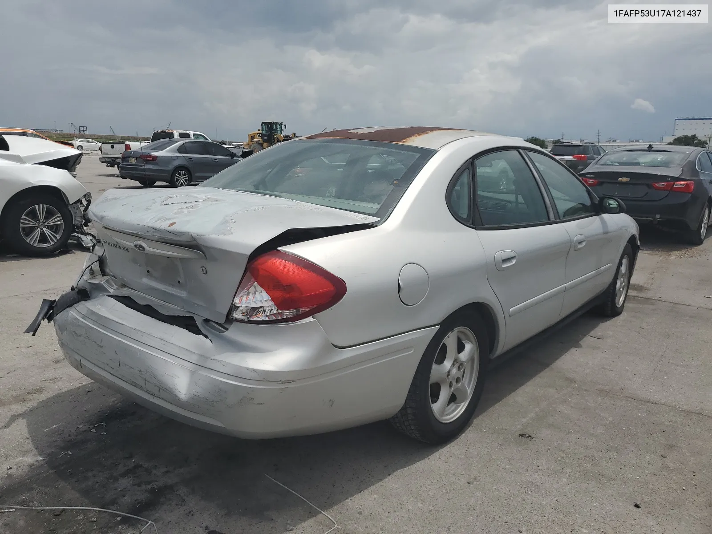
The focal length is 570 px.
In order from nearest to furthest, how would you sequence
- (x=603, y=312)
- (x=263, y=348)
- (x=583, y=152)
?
(x=263, y=348) → (x=603, y=312) → (x=583, y=152)

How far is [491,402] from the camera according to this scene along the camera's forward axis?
11.2ft

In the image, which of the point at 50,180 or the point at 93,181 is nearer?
the point at 50,180

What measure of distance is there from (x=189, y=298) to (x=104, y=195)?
3.48ft

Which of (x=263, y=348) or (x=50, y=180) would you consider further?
(x=50, y=180)

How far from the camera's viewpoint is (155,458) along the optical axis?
8.94 ft

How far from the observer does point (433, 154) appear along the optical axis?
9.82 ft

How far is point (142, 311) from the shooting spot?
8.16 feet

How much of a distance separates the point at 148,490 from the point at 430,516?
1208 millimetres

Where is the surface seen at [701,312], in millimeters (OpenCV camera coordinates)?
(3277, 429, 5430)

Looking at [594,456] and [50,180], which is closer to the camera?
[594,456]

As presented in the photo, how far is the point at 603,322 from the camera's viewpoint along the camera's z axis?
505cm

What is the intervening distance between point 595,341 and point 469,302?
2.26 m

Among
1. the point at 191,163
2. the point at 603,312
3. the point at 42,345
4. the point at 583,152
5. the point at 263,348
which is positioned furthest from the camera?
the point at 583,152

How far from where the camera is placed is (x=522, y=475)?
8.73ft

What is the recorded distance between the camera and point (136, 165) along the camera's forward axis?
16.0m

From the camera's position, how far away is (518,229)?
3299mm

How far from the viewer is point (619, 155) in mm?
9617

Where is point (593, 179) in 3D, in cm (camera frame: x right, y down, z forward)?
(374, -138, 898)

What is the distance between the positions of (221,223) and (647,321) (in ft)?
14.0

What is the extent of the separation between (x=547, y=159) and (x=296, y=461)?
2.74 m

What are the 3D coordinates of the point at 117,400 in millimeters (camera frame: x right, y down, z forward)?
(-1373, 769, 3289)

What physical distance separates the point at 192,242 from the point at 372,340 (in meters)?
0.82
